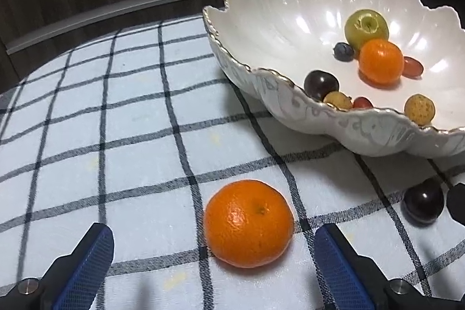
I'm curious, is the mandarin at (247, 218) wider than 7.5 centimeters? True or false?
False.
In the photo, is the checked cloth at (126, 131) right or left of the scalloped white bowl at (277, 33)?
left
Picture the camera frozen in place: which way must the small brown-green round fruit at (365, 24) move to reach the horizontal centre of the image?
left
Given the location of the mandarin at (247, 218), what camera-frame translation (left/right, up/down, forward/back) would bring the checked cloth at (126, 131) to it? (Unit: cm) Positive means right and up and forward.
[8.7, -4.6, -10.2]
is the checked cloth at (126, 131) down or up from the small brown-green round fruit at (365, 24) in the photo? one word answer
down
Please say whether the mandarin appears left or right of the blueberry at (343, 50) in the photo.
left
Should the scalloped white bowl at (277, 33) go down or up in the frame in order to reach the checked cloth at (126, 131)?
down
